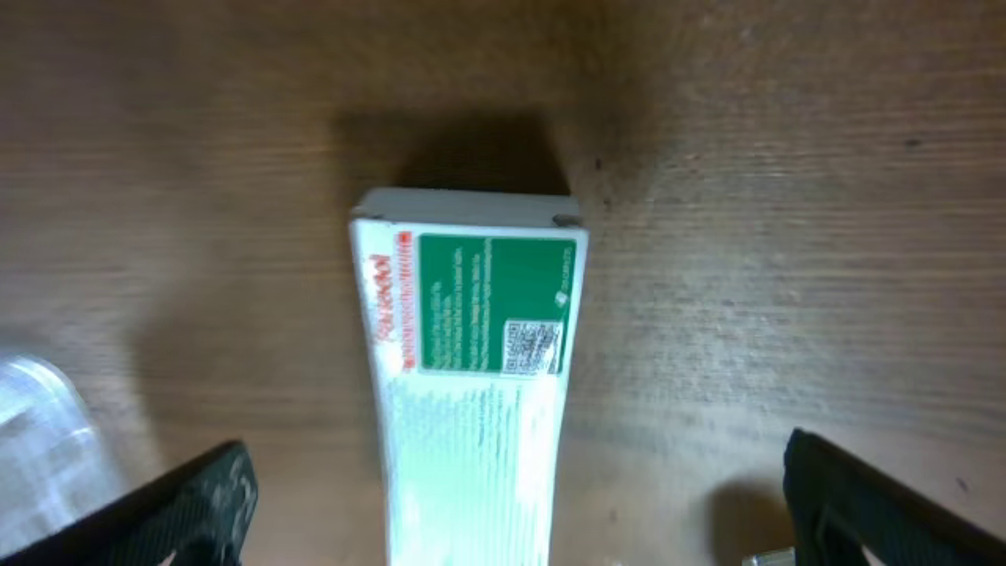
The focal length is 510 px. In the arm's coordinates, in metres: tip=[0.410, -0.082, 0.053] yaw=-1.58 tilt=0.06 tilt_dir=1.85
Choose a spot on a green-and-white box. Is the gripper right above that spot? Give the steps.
Green-and-white box: at (469, 257)
Going straight down, the gripper lands at: (505, 374)
Gap right in the picture ≈ -0.008 m
Gap up in the picture ≈ 0.030 m
Picture right, in the arm's axes = (cos(yaw), sin(yaw)) = (cos(-1.58), sin(-1.58)) = (-0.009, -1.000)
Picture up, in the arm's axes = (-sin(yaw), cos(yaw)) = (1.000, -0.009)
Move = gap right × picture right + gap up × picture up = -0.008 × (-0.009, -1.000) + 0.030 × (1.000, -0.009) = (0.030, 0.008) m
Target = tip + move = (0.410, -0.082) + (0.030, 0.008) = (0.440, -0.074) m
Distance to move = √(0.030² + 0.008²) = 0.031 m
Lined up (within 0.02 m)? 0.031 ≥ 0.02, so no
